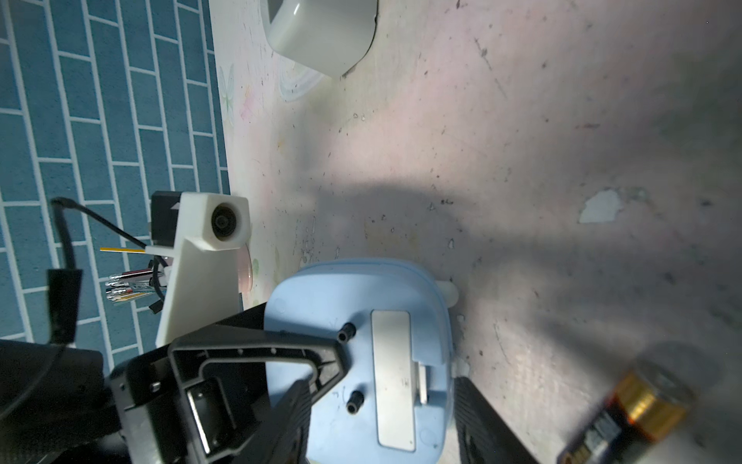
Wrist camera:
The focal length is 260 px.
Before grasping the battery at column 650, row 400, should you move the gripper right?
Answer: Yes
